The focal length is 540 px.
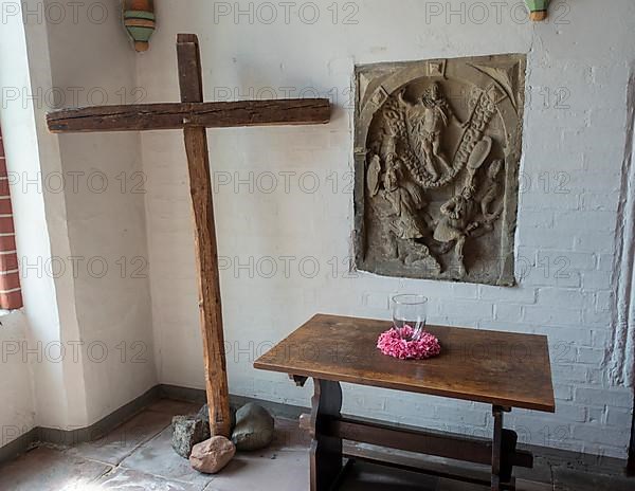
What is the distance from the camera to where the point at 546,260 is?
251 centimetres

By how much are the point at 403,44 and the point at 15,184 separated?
2.03m

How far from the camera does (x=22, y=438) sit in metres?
2.83

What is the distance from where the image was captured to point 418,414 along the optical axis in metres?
2.85

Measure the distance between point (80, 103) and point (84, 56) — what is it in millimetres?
237

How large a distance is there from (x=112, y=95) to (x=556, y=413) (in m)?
2.83

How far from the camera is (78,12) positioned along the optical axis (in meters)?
2.74

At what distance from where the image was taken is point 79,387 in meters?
2.87

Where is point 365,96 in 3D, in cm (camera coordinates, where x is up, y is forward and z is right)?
(74, 268, 24)

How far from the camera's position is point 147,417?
318 cm

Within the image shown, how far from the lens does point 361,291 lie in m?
2.87

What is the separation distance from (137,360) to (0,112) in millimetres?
1549

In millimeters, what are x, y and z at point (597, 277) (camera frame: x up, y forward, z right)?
(-145, 2439, 1261)

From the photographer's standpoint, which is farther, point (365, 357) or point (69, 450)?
point (69, 450)

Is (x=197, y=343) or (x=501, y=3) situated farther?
(x=197, y=343)

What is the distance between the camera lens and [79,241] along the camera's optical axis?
282cm

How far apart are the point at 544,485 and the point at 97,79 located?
2.98m

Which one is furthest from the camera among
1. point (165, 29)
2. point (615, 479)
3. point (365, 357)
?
point (165, 29)

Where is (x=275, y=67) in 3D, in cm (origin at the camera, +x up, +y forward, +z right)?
(93, 284, -22)

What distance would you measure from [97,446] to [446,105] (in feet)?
8.17

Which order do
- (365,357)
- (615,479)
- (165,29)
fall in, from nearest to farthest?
(365,357)
(615,479)
(165,29)

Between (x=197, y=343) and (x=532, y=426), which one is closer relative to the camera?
(x=532, y=426)

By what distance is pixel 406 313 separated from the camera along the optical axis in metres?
2.19
